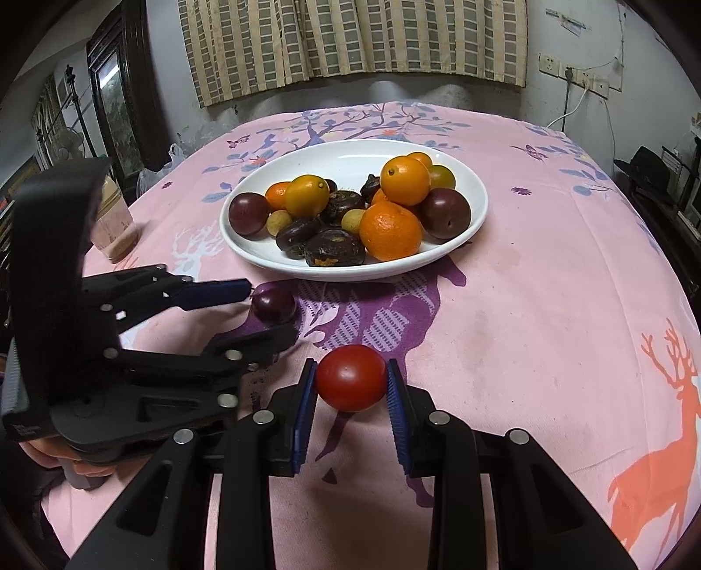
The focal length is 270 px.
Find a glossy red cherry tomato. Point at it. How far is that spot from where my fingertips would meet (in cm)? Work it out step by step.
Where the fingertips would meet: pixel (354, 373), depth ≈ 12.9 cm
Glossy red cherry tomato: pixel (352, 377), depth ≈ 10.3 cm
Ahead = object depth − fingertip depth = 10.3 − 12.9 = -2.6 cm
Right of the fingertips ≈ -0.1 cm
Down from the fingertips ≈ -0.6 cm
Total distance = √(ahead² + right² + down²) = √((-2.6)² + (-0.1)² + (-0.6)²) = 2.7 cm
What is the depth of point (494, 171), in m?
0.295
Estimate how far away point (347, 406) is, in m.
0.105
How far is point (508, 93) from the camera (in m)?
0.674
